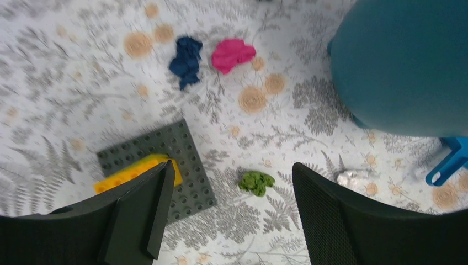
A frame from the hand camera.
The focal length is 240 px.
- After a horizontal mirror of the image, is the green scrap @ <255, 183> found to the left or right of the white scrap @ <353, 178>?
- right
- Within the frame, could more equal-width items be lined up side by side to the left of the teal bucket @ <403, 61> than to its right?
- yes
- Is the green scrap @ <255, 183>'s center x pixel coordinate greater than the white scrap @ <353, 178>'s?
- no
